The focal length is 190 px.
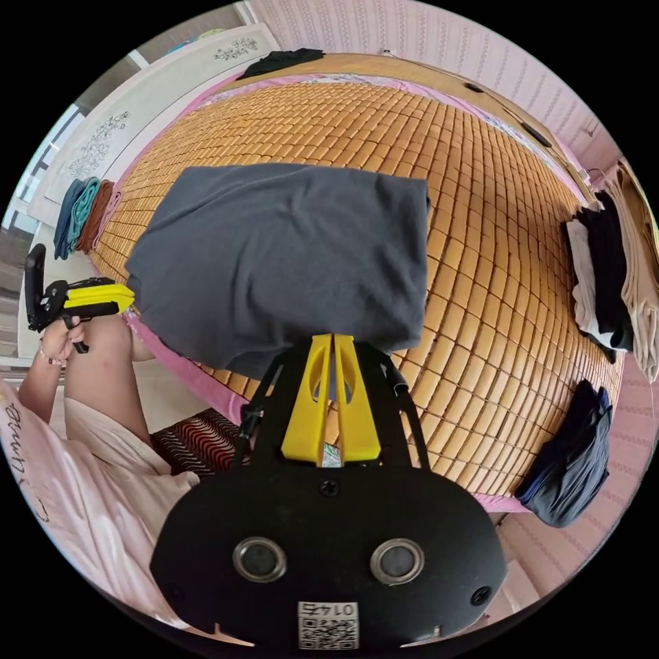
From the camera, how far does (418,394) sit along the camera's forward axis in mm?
184

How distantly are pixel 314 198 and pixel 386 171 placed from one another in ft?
0.380

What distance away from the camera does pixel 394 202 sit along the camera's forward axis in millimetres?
193

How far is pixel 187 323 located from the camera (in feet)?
0.707

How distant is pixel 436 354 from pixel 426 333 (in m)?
0.025

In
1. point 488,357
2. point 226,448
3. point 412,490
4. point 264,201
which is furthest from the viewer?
point 226,448

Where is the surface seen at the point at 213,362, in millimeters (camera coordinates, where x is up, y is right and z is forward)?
(-30, -143, 209)

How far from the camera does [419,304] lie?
0.175 m

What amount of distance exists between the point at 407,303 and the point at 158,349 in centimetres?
36.0

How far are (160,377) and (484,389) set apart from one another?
1.606 metres

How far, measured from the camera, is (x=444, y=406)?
18.0 cm

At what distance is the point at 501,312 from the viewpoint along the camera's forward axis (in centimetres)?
17.7

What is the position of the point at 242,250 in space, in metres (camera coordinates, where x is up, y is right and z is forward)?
(0.109, -0.112, 0.214)

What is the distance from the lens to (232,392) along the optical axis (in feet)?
0.675

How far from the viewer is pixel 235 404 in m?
0.208

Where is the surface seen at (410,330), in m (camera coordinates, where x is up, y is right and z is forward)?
(0.006, 0.076, 0.176)

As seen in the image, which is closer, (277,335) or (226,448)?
(277,335)

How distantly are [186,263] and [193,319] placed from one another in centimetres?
9.1

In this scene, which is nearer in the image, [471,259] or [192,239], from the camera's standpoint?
[471,259]

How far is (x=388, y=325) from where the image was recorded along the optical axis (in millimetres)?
180

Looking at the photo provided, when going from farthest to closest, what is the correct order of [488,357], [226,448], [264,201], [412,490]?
[226,448] > [264,201] > [488,357] > [412,490]

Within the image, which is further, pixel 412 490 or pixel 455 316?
pixel 455 316

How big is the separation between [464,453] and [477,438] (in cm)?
2.3
